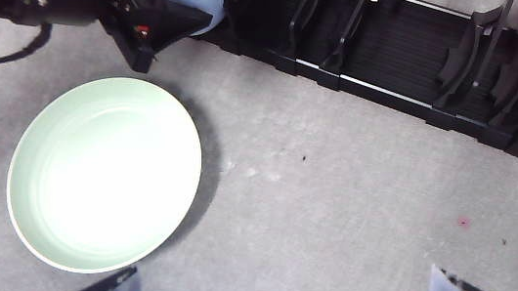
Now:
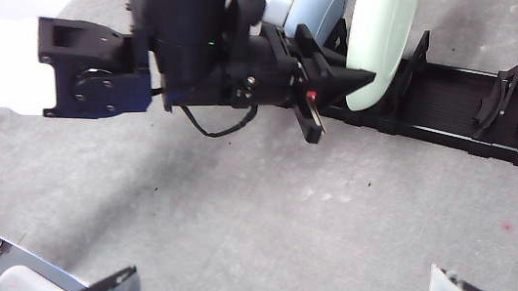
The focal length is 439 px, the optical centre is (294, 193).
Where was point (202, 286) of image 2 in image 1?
hidden
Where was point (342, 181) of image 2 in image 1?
[271, 151]
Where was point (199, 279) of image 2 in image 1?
[88, 278]
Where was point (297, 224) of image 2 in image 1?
[213, 207]
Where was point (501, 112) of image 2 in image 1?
[475, 83]
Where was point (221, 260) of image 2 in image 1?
[115, 252]
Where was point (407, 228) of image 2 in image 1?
[346, 220]
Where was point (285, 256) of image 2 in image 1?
[198, 250]
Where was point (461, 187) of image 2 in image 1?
[415, 167]
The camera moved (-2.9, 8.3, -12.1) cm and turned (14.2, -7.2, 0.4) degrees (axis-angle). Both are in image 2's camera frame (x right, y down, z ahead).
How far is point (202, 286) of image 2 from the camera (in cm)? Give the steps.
In image 1: hidden, so can't triangulate
Depth ~ 53.3 cm
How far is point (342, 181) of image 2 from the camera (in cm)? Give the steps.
In image 1: (271, 151)
Lens distortion: small
Without the rotation = (271, 151) rotated by (-14.2, 7.2, -0.4) degrees = (327, 261)
Shift in y = 261 - 181 = 80 px
Pixels from centre = 261 - 193 = 68 px
Depth = (focal length * move down - pixels from centre * move ahead) / shift = (439 * 8.3 - 68 * (-12.1)) / 80 = (3643.7 - (-822.8)) / 80 = 4466.5 / 80 = 55.8 cm
